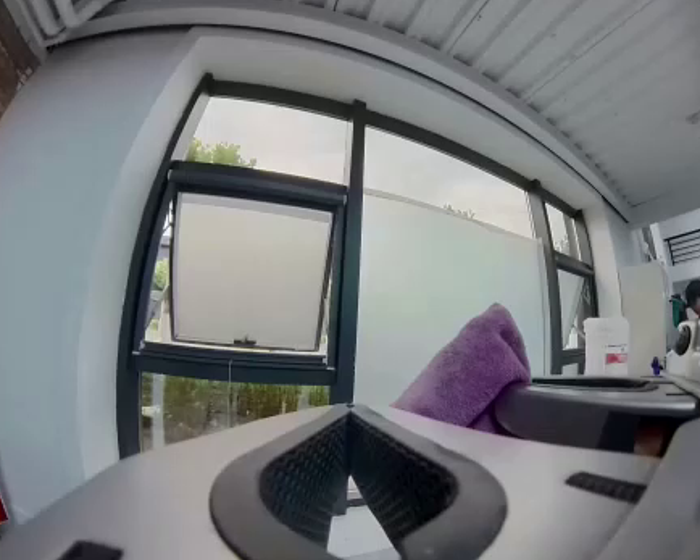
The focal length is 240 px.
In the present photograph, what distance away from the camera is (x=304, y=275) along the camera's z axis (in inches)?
47.83

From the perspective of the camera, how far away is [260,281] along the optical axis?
114.8cm

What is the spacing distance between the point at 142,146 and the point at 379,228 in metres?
1.119

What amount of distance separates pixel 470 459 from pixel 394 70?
1662 mm

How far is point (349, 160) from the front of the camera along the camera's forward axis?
46.72 inches

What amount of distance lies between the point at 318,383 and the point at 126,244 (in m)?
0.918

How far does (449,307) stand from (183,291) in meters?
1.379

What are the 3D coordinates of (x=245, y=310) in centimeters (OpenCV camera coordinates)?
(-50.5, 14.7, 112.3)

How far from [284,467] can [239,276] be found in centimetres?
117.4

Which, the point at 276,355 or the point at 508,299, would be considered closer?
the point at 276,355

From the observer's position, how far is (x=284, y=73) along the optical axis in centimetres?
112.7

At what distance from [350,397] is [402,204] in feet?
3.424

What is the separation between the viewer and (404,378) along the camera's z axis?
1.115 m

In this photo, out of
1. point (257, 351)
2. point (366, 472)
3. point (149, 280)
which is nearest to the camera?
point (366, 472)

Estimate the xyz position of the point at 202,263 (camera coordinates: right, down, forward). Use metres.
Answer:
(-0.705, -0.081, 1.063)

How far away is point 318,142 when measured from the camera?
127.5 cm

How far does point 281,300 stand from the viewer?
1.178 meters

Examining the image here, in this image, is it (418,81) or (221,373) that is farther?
(418,81)

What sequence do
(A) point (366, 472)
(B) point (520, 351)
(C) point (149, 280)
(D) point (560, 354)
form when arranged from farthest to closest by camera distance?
(D) point (560, 354), (C) point (149, 280), (B) point (520, 351), (A) point (366, 472)

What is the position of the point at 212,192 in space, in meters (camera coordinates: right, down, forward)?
(-0.637, -0.407, 1.012)

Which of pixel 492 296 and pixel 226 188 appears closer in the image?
pixel 226 188

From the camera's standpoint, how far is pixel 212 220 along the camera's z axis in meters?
1.082

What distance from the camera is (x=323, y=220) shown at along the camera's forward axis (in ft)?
4.082
